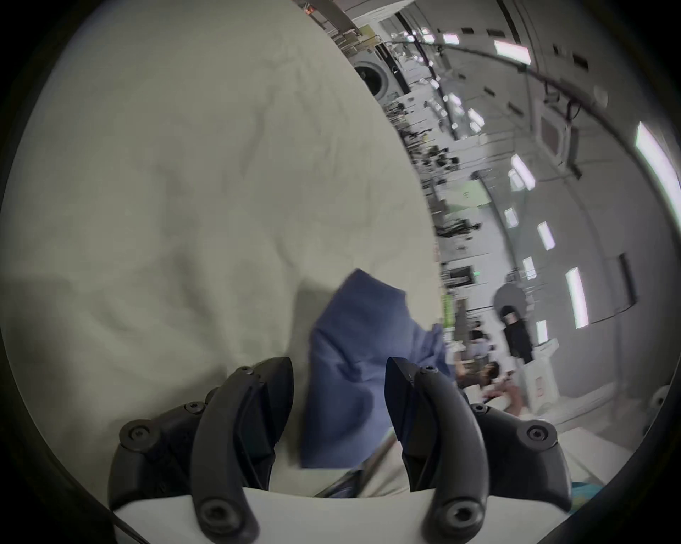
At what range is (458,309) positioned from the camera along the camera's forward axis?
330.6 centimetres

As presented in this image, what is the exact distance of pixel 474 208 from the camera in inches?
179.03

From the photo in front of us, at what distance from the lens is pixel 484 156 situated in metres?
5.140

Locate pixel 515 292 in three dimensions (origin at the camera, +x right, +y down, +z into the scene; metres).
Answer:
(3.342, 0.375, 2.889)

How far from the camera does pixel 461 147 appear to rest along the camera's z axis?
5267 millimetres

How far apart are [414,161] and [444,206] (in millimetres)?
1456

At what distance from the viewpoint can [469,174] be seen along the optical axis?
5916mm

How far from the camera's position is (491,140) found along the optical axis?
465.2 cm

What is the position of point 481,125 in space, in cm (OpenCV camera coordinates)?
(522.2, -546.1, 490.6)

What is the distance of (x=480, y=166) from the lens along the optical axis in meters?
5.530

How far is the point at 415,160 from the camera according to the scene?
15.025ft

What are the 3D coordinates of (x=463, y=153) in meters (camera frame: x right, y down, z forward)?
(4.265, -4.141, 5.363)

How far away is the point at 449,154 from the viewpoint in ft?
18.261
